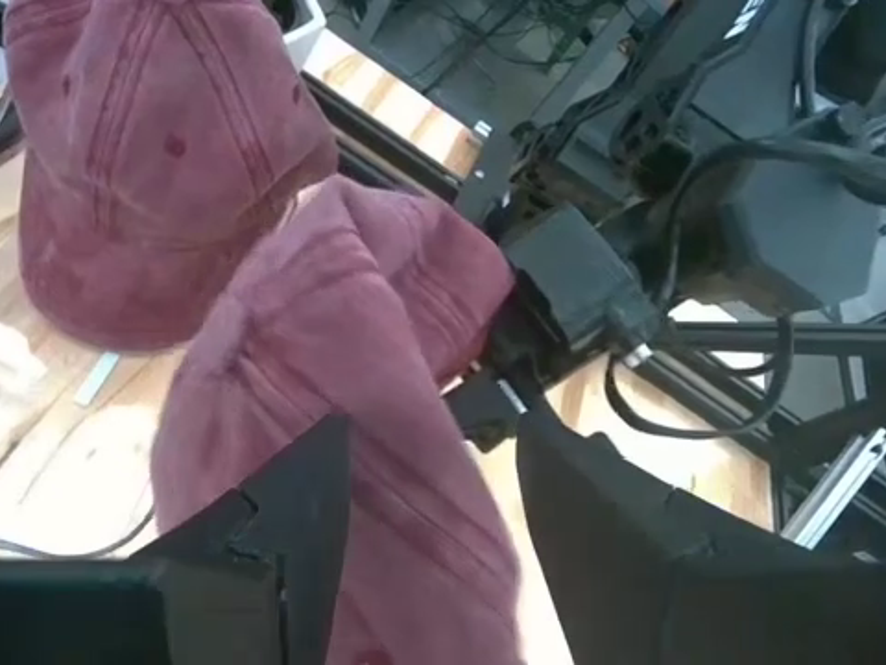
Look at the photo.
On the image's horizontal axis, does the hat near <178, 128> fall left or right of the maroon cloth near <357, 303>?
Left
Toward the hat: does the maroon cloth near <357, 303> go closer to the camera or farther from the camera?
Farther
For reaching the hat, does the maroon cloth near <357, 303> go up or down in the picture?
Up
